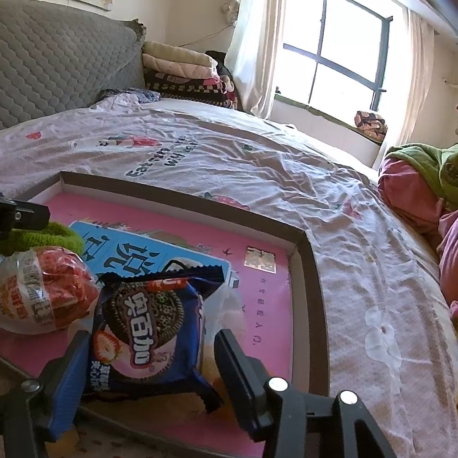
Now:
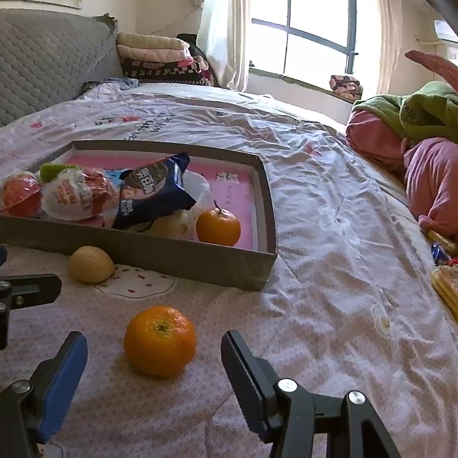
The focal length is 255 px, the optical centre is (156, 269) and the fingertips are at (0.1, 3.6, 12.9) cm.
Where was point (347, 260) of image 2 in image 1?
[389, 409]
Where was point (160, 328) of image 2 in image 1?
out of view
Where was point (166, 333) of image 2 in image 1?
out of view
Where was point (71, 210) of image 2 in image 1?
[21, 324]
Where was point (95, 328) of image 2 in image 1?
out of view
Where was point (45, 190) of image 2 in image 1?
out of view
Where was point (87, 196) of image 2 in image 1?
[45, 311]
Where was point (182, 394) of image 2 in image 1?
out of view
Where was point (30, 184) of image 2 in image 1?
out of view
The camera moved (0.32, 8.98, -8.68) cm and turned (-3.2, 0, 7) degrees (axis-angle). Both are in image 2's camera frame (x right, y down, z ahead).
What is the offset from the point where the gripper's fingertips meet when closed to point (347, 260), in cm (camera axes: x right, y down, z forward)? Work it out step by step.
In image 1: (389, 409)
Lens distortion: too large to triangulate
Estimated depth ≈ 20.3 cm
Right of the camera ≈ 19.2 cm
Down from the camera ≈ -0.9 cm
Offset = (right, down, depth) - fingertips = (19.2, -0.9, 20.3) - (0.1, 3.6, 12.9) = (19.1, -4.5, 7.4) cm
Would closing now pinch that exact spot? no
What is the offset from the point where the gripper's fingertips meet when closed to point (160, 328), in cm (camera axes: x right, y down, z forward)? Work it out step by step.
In image 1: out of view, so can't triangulate
Estimated depth ≈ 13.0 cm
Right of the camera = (x - centre x) × depth / focal length = (160 - 156) × 13.0 / 255 = 0.2 cm
Down from the camera = (y - centre y) × depth / focal length = (328 - 269) × 13.0 / 255 = 3.0 cm
Offset = (right, down, depth) - fingertips = (0.2, 3.0, 13.0) - (0.1, 3.6, 12.9) = (0.1, -0.6, 0.1) cm
Would closing now pinch that exact spot? yes
